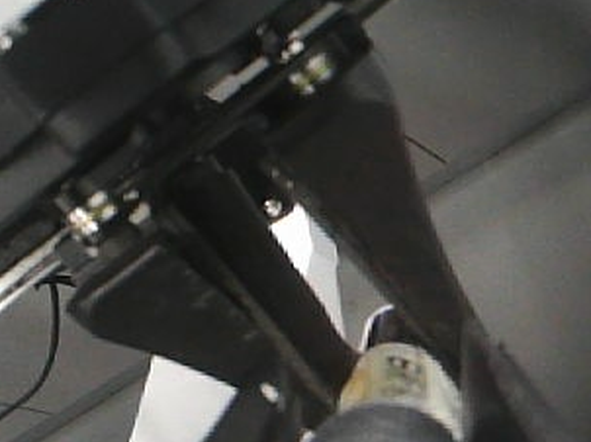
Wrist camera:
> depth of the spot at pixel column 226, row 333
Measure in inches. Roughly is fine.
7
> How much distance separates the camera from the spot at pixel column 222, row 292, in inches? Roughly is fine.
6
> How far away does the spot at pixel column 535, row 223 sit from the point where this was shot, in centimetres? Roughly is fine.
120
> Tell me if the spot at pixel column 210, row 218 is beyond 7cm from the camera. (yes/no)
yes
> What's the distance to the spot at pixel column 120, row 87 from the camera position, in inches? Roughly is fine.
5
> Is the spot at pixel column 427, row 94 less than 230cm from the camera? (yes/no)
yes
